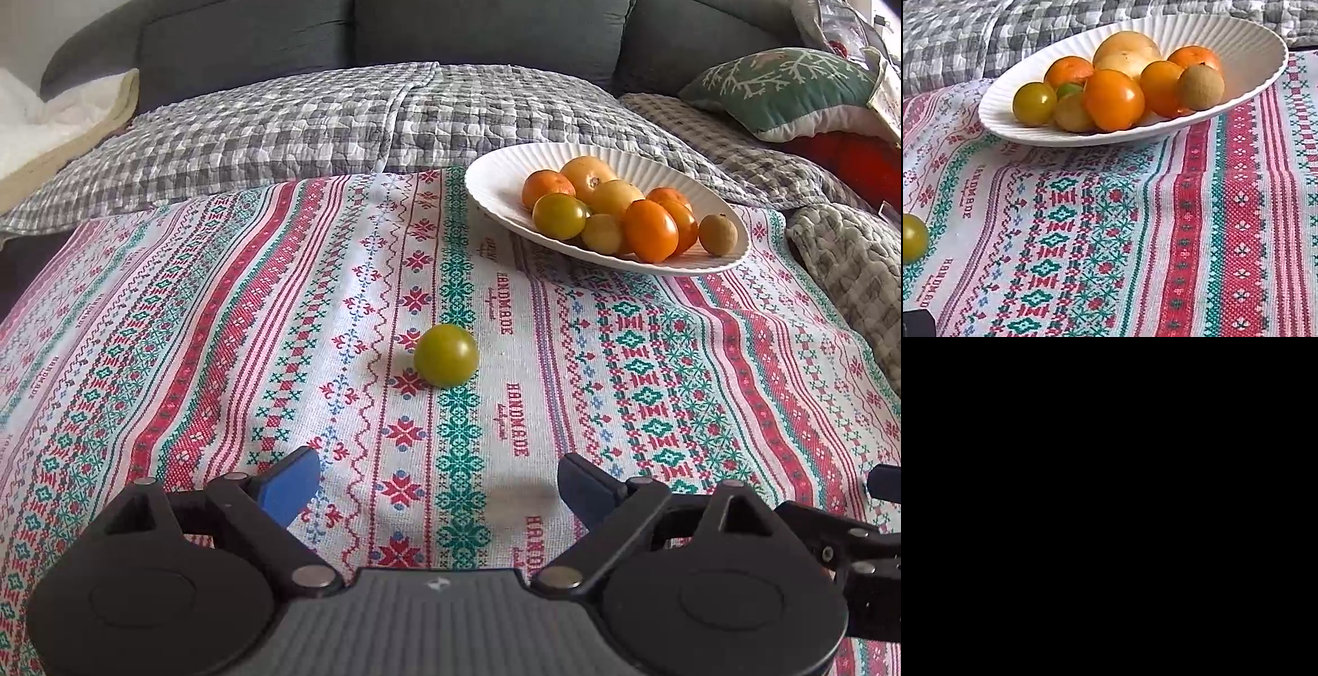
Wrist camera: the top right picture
The spot at <971, 90> and the spot at <1253, 267>: which of them is farther from the lens? -> The spot at <971, 90> is deeper.
In the actual world, the spot at <1253, 267> is how far from the spot at <1311, 150>? -> They're about 10cm apart.
Which one is more distant from the lens: the spot at <1129, 231> or the spot at <1153, 67>? -> The spot at <1153, 67>, by depth.
